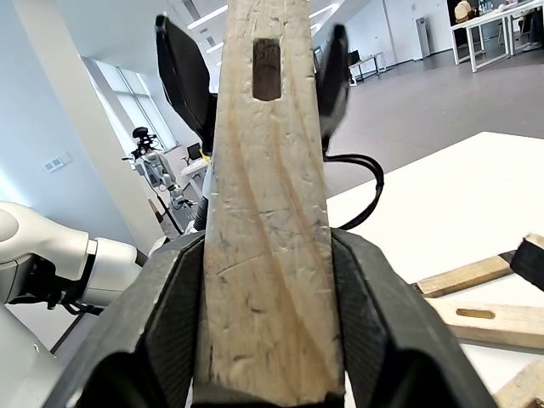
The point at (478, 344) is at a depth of 26 cm.
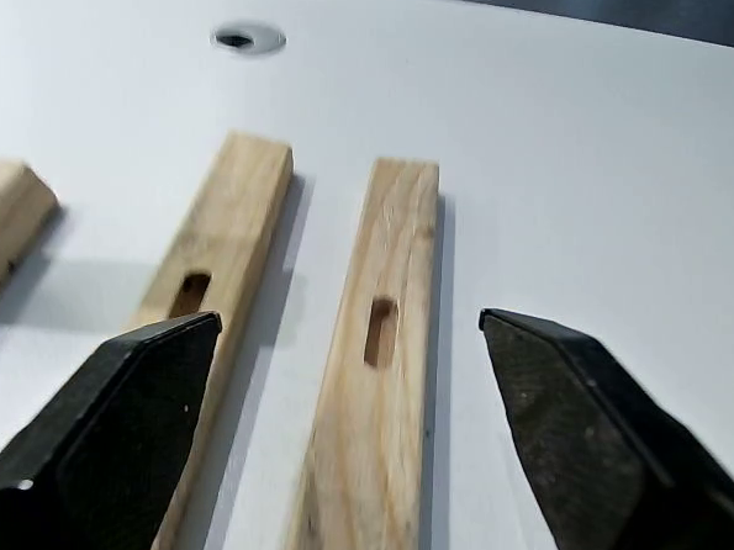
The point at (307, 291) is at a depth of 17 cm.
